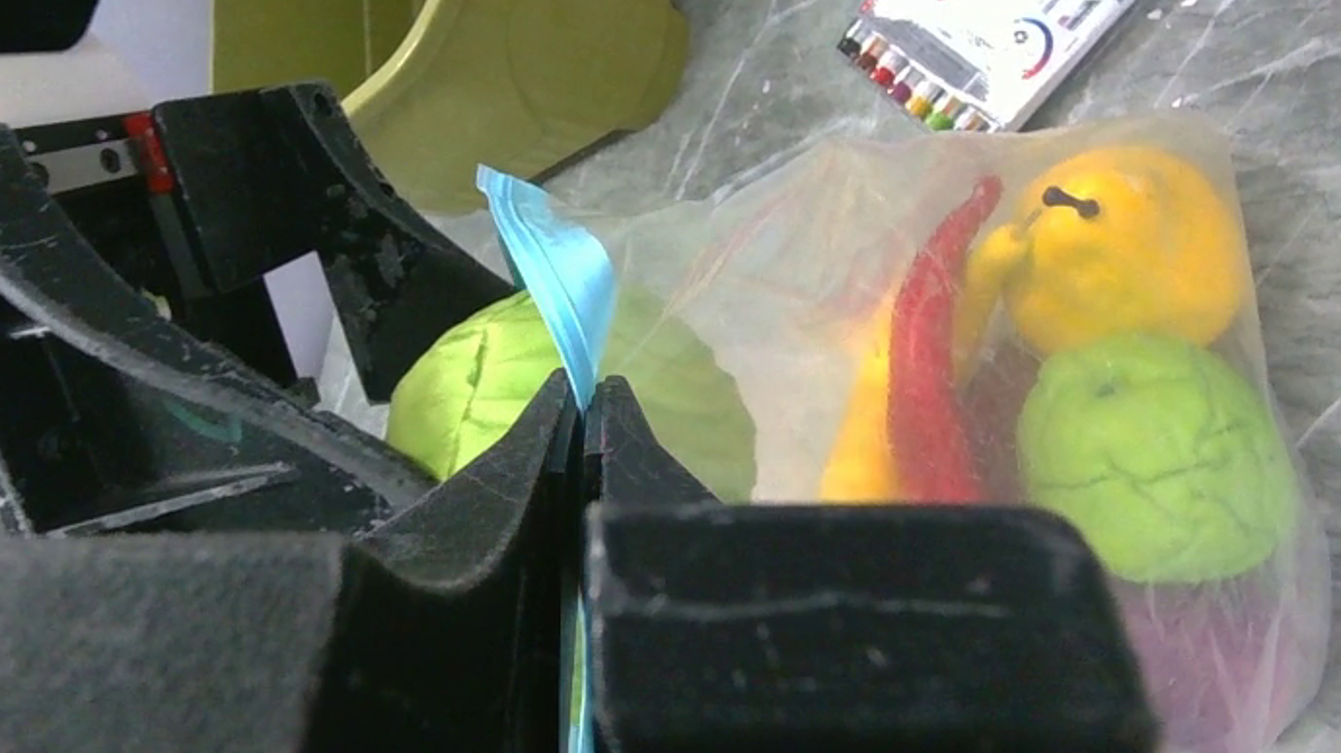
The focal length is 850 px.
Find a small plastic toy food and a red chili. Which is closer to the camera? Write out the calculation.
Small plastic toy food: pixel (1155, 460), depth: about 22.5 cm
Red chili: pixel (925, 417), depth: about 26.7 cm
Comparison: 22.5 < 26.7
Answer: small plastic toy food
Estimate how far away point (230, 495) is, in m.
0.162
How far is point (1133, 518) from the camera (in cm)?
22.5
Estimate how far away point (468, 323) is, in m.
0.203
